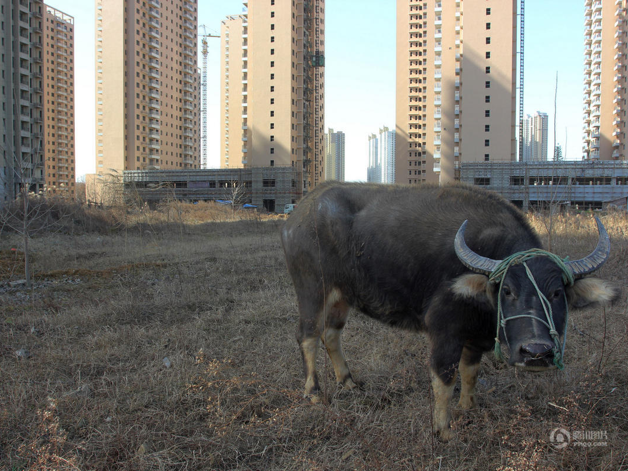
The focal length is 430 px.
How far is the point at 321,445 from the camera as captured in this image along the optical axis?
291 cm

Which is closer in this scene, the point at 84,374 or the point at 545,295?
the point at 545,295

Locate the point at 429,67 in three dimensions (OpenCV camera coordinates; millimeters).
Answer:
(18316, -26694, 68538)

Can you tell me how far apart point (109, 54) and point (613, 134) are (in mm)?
81374

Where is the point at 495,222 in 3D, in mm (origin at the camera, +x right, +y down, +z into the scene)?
(1290, -90, 3073)

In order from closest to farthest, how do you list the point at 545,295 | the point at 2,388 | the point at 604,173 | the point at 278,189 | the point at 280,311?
the point at 545,295 → the point at 2,388 → the point at 280,311 → the point at 604,173 → the point at 278,189

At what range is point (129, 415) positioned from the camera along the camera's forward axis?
323 cm

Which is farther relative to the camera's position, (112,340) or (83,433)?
(112,340)

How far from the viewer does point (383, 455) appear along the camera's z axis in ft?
8.49

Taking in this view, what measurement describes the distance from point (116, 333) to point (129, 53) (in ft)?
253

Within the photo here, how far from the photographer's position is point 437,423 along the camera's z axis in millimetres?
3006

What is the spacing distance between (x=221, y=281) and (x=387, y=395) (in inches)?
213

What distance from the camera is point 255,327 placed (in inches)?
212

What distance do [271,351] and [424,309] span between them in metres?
2.02

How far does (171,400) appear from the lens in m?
3.46

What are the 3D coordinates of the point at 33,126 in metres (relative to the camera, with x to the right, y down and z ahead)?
(-29.73, -11.52, 45.69)

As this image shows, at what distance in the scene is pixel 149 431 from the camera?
302 centimetres

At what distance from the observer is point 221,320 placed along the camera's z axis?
18.6 ft

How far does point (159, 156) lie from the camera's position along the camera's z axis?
249ft

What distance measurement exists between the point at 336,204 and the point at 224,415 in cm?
189

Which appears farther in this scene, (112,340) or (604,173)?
(604,173)

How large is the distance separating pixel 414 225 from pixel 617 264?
20.9 ft

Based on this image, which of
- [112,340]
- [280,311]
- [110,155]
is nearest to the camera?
[112,340]
